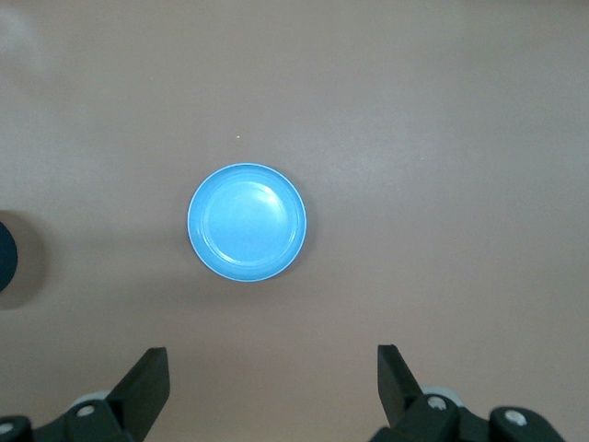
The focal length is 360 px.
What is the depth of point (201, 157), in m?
0.60
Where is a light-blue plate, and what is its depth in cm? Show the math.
Location: (247, 224)
Edge pixels: (187, 222), (306, 222)
Apparent span = 306 − 187 = 119 px
Real span ≈ 19.9 cm
Distance from the camera = focal length × real span ÷ apparent span = 360 × 19.9 ÷ 119 = 60.2 cm
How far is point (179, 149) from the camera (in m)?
0.60
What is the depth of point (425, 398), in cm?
10.8
